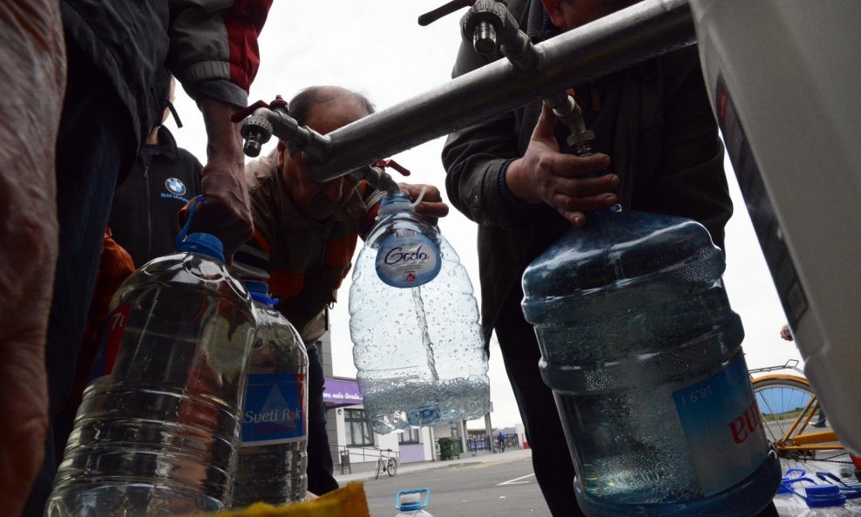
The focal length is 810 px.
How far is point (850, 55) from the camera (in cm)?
27.1
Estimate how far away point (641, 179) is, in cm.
63.7
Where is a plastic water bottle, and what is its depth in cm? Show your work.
Position in the image: (414, 326)
Edges: (393, 195), (431, 424)
Size in the image = √((431 − 393)² + (424 − 195)²) = 232 px
Physical size ≈ 29.0 cm
Depth = focal length × physical size / size in the image = 810 × 29.0 / 232 = 101.2 cm
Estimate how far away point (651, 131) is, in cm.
63.0
